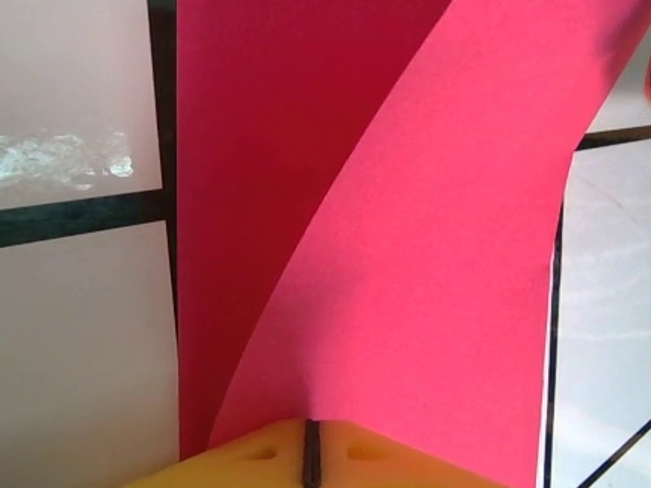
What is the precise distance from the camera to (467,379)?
0.414 feet

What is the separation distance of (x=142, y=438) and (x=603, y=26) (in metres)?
0.133

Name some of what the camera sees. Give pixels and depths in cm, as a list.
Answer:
- sheet (428, 212): 10.9 cm

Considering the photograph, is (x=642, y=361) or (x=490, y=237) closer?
(x=490, y=237)

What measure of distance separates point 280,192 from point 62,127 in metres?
0.032

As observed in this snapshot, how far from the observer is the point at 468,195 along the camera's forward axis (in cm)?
11.6

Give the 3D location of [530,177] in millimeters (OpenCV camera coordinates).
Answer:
(44, -14, 130)

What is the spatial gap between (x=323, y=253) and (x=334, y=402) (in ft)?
0.084

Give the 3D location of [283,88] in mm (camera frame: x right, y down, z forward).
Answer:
(-6, -22, 84)

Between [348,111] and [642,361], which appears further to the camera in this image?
[642,361]

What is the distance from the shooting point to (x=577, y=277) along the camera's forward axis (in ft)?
0.509

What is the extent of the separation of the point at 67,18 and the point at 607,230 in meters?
0.146

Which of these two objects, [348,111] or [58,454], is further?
[348,111]

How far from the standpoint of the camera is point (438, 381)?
11.9cm

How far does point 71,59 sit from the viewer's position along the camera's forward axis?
6.4cm

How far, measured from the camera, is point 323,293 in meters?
0.095

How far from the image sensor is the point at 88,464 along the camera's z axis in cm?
7.2

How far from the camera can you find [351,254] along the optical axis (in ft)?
0.321
